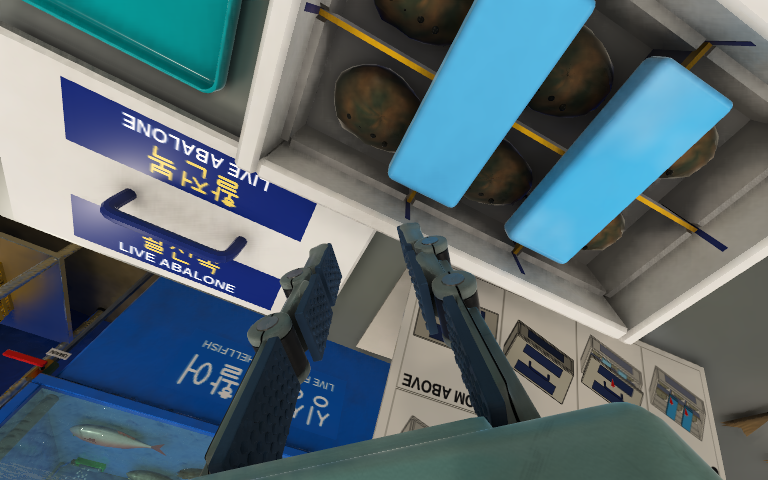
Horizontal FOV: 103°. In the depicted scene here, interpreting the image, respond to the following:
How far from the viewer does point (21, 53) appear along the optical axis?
0.237m

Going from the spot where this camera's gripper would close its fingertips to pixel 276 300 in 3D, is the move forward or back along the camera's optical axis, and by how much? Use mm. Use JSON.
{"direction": "forward", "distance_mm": 196}

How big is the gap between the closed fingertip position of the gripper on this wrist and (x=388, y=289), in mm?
212

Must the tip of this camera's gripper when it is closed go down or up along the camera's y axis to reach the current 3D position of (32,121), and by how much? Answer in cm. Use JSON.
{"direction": "up", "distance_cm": 11.7}

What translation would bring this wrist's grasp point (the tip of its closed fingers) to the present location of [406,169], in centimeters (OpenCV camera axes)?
(2.4, -6.3, 3.9)

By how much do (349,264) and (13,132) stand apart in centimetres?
32.0

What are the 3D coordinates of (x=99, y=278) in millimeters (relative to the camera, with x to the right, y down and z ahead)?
(-1453, 197, 1574)

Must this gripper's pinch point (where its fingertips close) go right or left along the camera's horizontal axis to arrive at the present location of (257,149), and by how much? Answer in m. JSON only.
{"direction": "left", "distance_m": 0.070}

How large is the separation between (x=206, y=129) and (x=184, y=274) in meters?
0.179

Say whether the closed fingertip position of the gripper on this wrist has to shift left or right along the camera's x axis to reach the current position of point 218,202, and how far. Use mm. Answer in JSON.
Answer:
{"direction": "left", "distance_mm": 151}

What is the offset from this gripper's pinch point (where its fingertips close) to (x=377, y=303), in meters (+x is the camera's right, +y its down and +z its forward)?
(0.000, 0.066, 0.221)

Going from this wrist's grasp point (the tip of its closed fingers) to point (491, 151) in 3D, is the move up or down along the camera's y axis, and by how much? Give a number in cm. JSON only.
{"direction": "up", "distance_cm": 7.2}

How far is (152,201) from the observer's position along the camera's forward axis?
302 millimetres

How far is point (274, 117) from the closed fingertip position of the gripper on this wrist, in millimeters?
110

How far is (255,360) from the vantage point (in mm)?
97

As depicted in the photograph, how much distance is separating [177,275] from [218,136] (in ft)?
0.609

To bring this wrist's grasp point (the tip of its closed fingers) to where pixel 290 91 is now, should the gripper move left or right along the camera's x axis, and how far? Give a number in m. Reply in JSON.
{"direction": "left", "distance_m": 0.052}

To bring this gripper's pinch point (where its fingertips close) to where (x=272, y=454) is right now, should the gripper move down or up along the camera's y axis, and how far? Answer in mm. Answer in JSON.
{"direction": "down", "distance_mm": 45}

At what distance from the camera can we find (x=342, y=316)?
40.8cm

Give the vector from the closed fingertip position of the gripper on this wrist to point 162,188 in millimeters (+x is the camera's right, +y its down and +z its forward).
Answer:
(-202, -64, 124)
